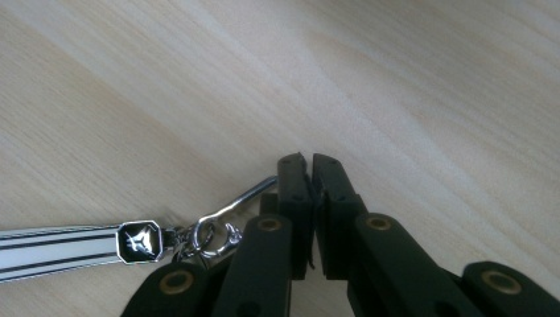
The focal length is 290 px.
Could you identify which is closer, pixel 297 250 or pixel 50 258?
pixel 297 250

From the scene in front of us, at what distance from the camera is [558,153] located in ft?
0.355

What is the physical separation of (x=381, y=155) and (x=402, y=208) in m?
0.022

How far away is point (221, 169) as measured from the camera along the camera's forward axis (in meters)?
0.116

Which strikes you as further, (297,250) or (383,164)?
(383,164)

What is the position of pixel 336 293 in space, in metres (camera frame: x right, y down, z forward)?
(0.022, 0.053, 0.113)

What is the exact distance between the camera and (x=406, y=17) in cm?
11.3

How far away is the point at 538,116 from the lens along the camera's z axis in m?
0.109

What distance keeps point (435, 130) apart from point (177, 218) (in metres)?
0.108

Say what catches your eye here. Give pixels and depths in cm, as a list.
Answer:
- striped white strap (58, 246): 10.6 cm
- metal clasp (239, 198): 11.3 cm

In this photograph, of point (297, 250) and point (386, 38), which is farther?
point (386, 38)

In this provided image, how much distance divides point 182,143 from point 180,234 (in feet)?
0.120

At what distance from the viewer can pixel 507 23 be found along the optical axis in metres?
0.111

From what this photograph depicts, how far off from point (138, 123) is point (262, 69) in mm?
56

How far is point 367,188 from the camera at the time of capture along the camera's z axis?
11.3 centimetres

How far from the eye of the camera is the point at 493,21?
111mm

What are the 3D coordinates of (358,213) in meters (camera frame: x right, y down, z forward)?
(0.019, 0.013, 0.069)

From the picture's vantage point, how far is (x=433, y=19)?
112 mm
